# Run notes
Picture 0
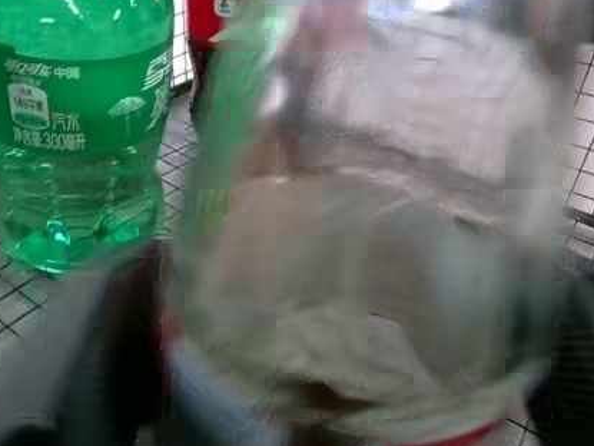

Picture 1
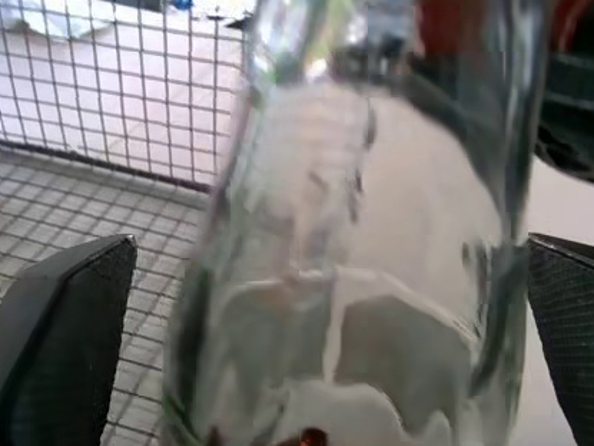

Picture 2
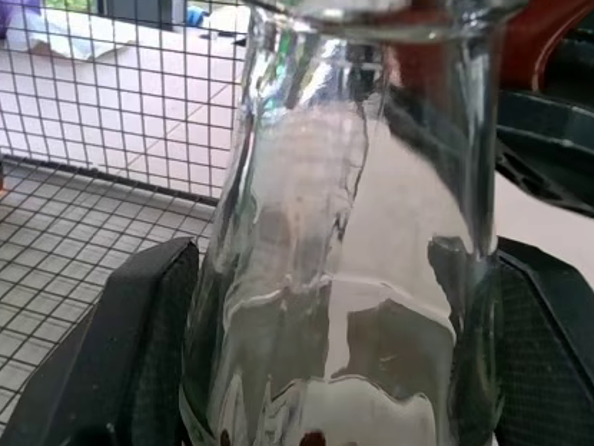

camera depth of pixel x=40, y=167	0.34 meters
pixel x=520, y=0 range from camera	0.07 meters
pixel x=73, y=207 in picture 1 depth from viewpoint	0.29 meters
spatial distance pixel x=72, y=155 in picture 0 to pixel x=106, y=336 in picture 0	0.11 meters
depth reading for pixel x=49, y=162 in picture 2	0.34 meters
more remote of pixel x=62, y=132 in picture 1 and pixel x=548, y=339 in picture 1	Pixel x=62, y=132 in picture 1
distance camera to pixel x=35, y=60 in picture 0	0.14 meters
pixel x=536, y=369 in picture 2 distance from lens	0.07 meters
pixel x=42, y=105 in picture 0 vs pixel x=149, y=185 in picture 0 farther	Pixel x=149, y=185 in picture 0
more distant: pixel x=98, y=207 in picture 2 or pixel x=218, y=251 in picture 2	Pixel x=98, y=207 in picture 2
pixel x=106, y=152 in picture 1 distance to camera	0.33 meters
